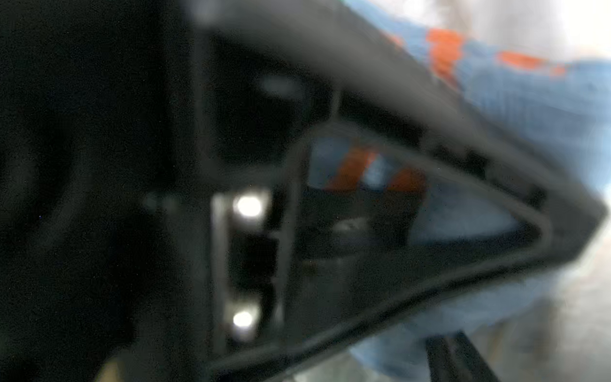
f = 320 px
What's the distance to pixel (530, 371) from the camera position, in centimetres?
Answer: 9
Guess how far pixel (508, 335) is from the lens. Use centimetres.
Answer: 9
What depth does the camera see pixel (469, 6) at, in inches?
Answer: 3
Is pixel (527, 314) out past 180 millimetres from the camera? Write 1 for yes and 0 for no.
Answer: 0
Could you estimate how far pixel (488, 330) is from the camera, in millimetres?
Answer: 95
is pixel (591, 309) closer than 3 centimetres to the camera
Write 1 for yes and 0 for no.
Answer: 0
